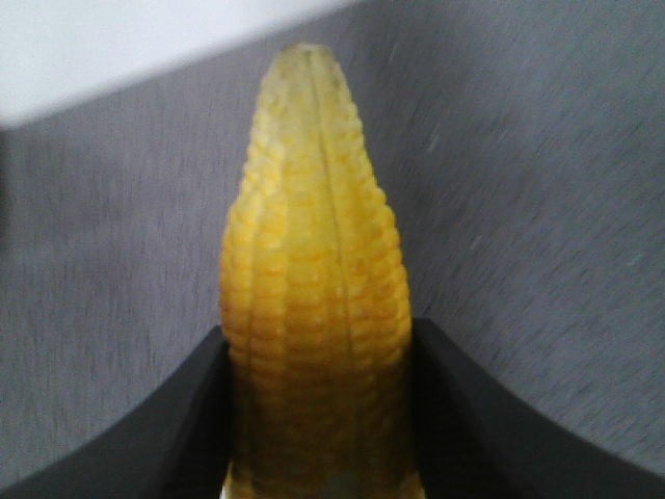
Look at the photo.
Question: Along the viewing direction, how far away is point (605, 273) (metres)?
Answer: 0.322 metres.

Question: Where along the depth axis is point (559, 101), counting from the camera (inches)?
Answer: 14.1 inches.

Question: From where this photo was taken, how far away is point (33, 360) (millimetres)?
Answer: 429 millimetres.

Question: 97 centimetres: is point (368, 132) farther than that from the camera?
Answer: Nope.

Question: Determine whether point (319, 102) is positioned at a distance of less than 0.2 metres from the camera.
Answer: Yep.

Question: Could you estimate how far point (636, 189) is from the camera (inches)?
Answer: 12.9 inches.

